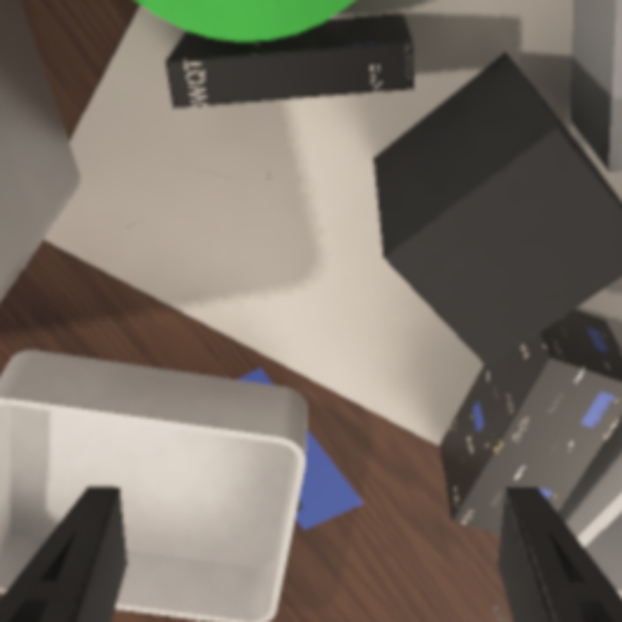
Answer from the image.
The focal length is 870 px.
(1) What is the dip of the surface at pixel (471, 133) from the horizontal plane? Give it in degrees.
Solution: 90 deg.
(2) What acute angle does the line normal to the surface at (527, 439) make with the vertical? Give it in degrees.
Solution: 0 deg.
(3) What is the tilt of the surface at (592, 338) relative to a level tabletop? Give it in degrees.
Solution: 90 deg.
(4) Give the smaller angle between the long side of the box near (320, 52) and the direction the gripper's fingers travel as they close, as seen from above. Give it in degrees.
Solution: 5 deg.
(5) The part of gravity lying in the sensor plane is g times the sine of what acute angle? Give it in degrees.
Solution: 31 deg.
